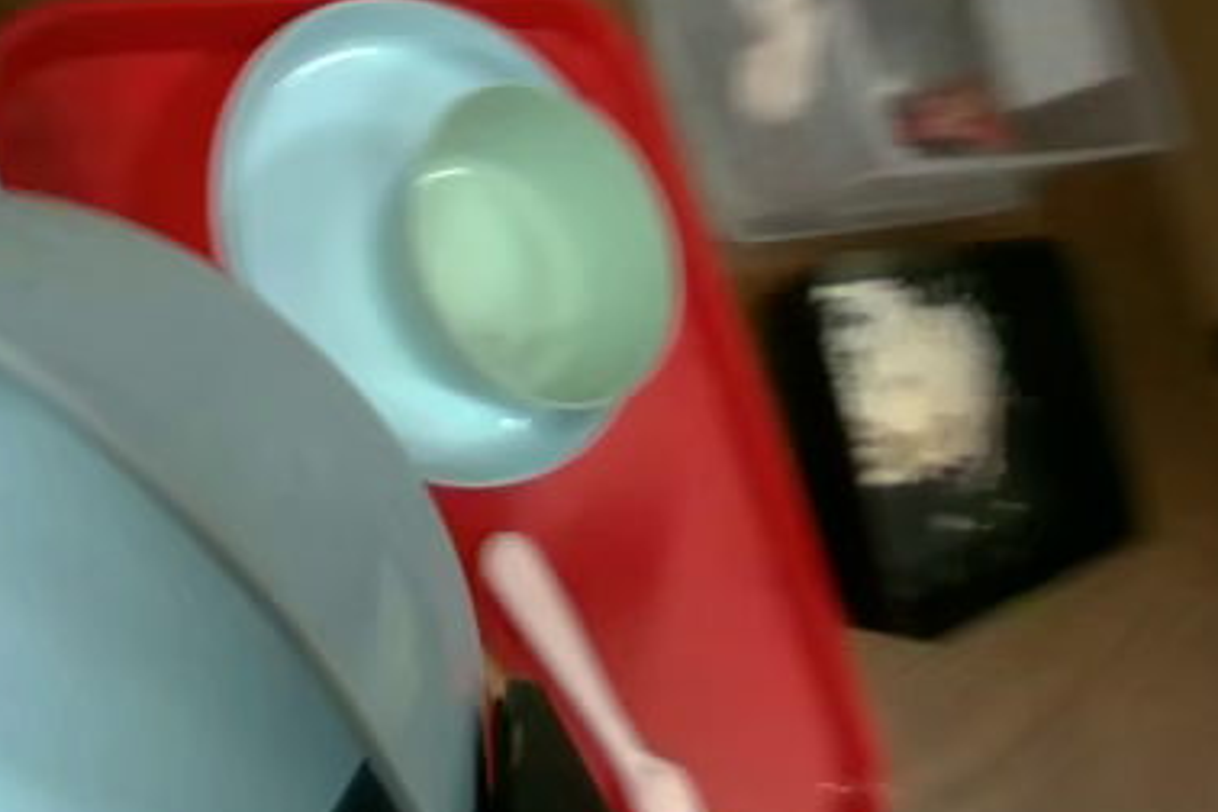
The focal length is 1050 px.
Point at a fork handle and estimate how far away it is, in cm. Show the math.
Location: (520, 578)
Edges: (495, 537), (630, 761)
Apparent size = sqrt((630 - 495)^2 + (761 - 537)^2) = 262 px
True size ≈ 10.0 cm
Depth = focal length * true size / apparent size = 1050 * 10.0 / 262 = 40.1 cm
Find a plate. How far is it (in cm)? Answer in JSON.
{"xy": [346, 88], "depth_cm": 38.2}
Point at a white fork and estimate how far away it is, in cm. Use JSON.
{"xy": [662, 794], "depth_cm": 39.2}
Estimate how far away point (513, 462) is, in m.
0.383
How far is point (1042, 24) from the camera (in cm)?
63.7
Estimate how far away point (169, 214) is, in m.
0.340
